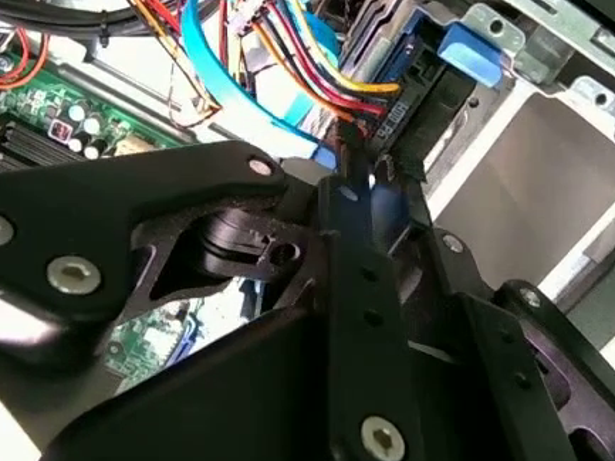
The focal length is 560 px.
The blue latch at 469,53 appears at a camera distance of 14.0 cm.
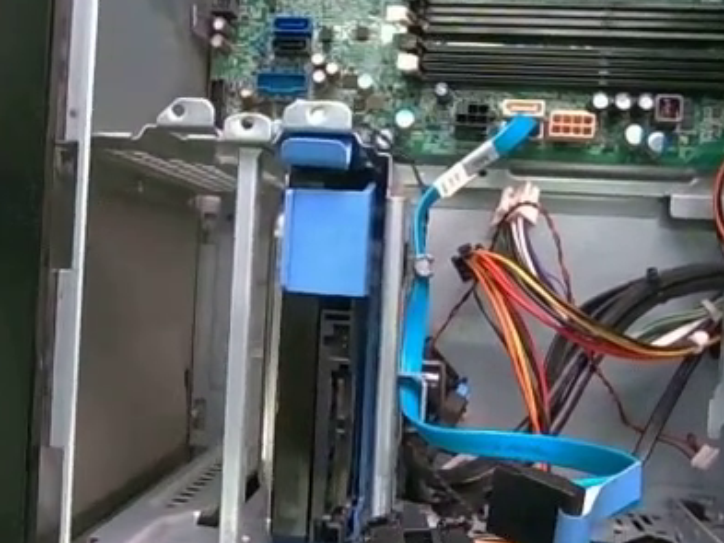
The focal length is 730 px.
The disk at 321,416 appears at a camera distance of 18.8 cm.
